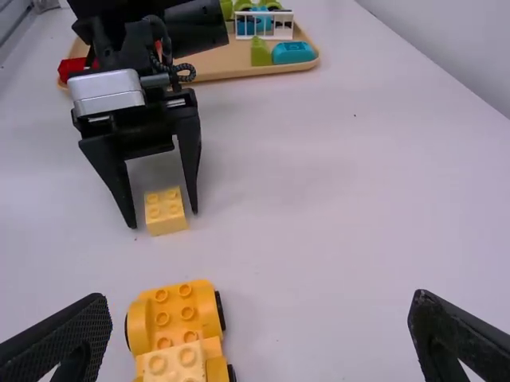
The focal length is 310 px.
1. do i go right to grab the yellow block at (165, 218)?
nope
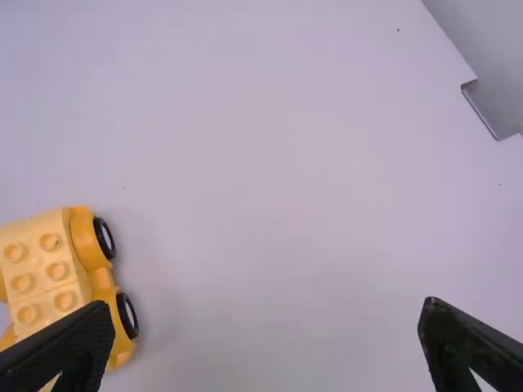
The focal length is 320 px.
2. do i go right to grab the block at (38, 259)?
nope
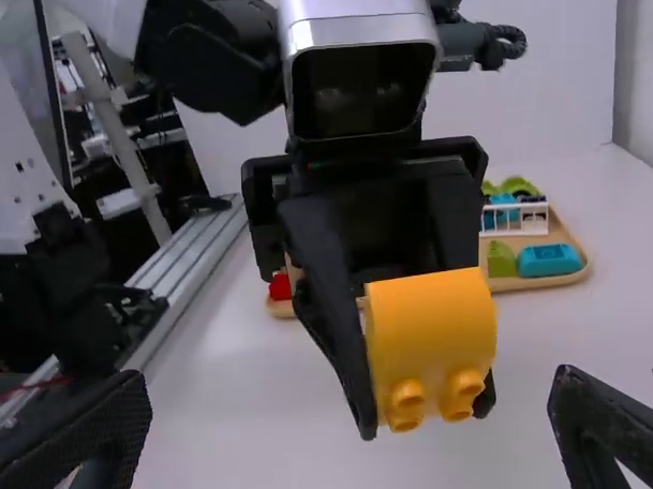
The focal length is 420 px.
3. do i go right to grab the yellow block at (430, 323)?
yep
